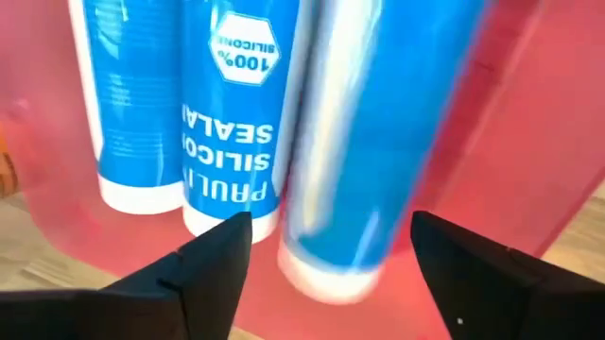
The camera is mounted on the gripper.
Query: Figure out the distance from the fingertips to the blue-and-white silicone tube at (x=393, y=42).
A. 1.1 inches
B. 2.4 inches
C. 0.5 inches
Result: B
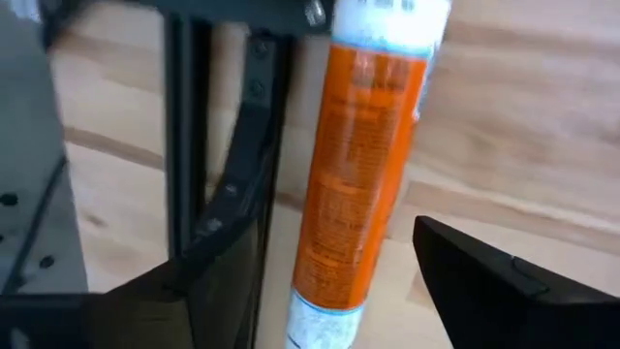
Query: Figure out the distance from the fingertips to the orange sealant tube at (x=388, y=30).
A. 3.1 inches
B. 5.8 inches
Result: A
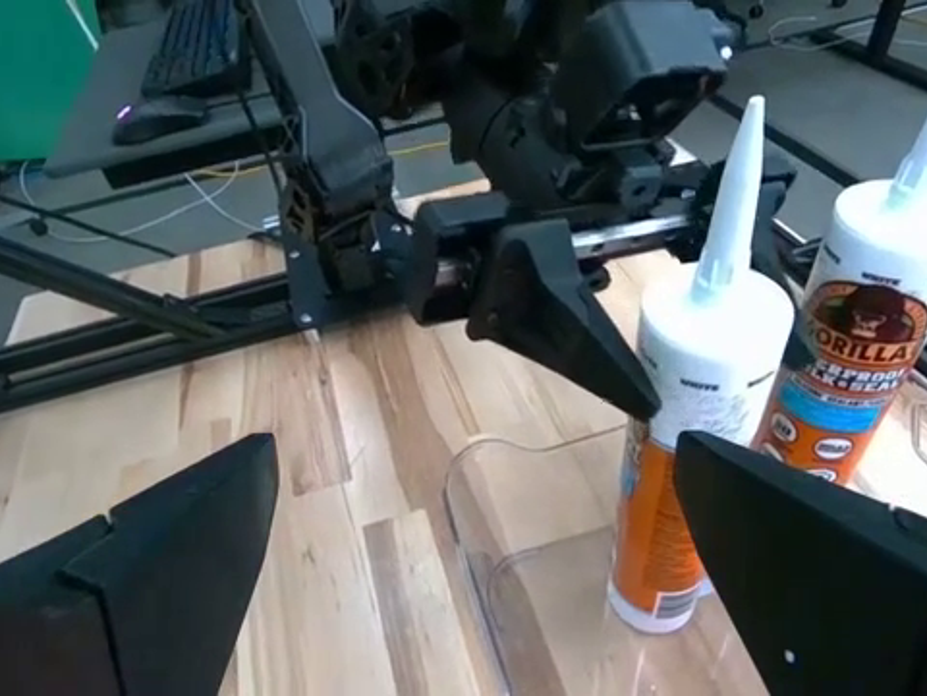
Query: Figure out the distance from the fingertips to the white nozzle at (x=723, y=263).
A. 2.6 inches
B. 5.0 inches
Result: B
